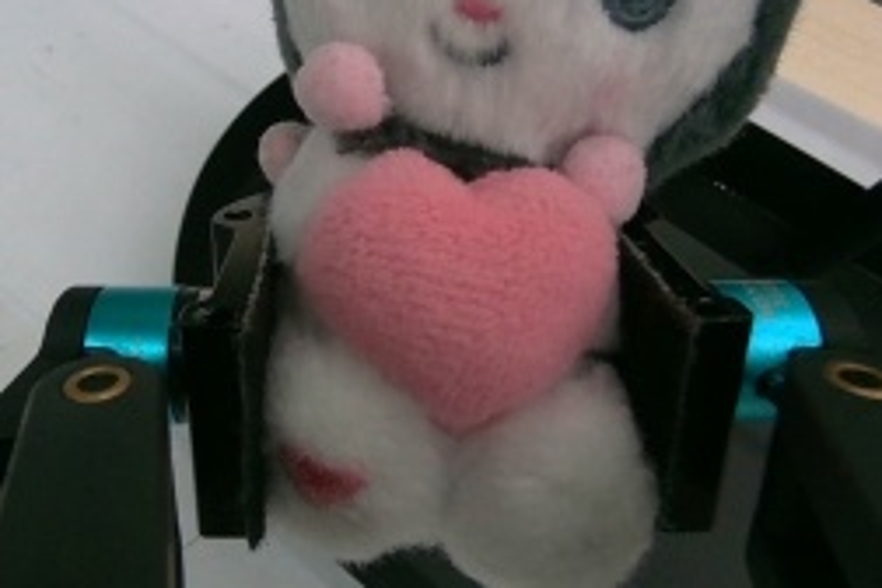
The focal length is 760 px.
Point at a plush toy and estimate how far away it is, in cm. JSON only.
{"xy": [495, 180], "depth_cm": 8.0}
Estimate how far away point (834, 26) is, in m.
0.28
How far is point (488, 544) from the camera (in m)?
0.08
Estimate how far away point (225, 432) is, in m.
0.07
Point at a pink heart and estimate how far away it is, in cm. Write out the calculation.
Position in the image: (460, 281)
Opposite edges: (361, 175), (571, 360)
Size in the image = √((571 - 361)² + (360 - 175)²) = 280 px
Actual size ≈ 2.9 cm
Depth = focal length × actual size / size in the image = 760 × 2.9 / 280 = 7.9 cm
